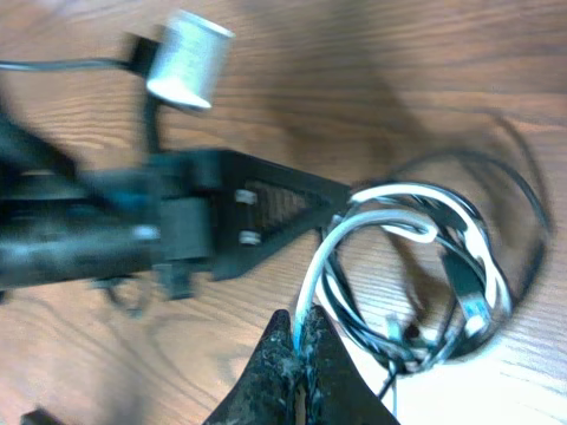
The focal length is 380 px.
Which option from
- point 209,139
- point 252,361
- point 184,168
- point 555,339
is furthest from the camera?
point 209,139

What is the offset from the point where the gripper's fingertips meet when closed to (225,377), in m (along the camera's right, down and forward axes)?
(-0.058, 0.125, 0.277)

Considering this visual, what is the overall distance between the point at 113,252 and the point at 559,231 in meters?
0.253

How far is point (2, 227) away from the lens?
16.5 cm

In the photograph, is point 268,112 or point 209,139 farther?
point 209,139

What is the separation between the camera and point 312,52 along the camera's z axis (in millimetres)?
343

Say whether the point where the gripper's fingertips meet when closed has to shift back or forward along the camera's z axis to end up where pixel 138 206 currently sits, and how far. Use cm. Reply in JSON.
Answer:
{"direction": "forward", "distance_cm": 7.8}

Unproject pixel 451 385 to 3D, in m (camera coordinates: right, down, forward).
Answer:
(0.115, 0.118, 0.259)

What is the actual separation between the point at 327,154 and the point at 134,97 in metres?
0.294

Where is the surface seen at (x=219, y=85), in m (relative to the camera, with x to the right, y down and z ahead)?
(-0.068, -0.134, 0.405)

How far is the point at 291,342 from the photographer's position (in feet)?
0.253

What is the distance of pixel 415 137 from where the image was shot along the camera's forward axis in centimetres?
28.6

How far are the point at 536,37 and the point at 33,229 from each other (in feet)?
1.020

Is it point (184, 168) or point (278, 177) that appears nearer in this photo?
point (184, 168)

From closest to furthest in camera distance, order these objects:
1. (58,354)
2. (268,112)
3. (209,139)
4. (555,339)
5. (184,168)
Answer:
(184,168), (555,339), (268,112), (209,139), (58,354)

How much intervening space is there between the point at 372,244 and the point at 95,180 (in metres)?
0.201

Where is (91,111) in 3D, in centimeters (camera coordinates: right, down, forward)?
(-27.1, -14.3, 54.2)

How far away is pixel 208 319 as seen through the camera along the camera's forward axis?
0.389 m

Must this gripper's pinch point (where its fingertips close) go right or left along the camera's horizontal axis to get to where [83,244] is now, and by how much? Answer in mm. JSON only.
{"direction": "left", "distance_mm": 89}

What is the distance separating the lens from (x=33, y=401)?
572 mm

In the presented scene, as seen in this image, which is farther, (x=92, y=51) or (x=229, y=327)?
(x=92, y=51)

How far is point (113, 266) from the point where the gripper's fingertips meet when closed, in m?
0.114

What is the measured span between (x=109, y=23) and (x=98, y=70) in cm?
6.7

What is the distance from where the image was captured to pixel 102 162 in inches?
20.36

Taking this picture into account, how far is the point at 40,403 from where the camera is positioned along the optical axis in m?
0.561

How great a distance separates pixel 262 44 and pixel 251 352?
0.296 metres

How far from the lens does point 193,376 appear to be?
0.395 m
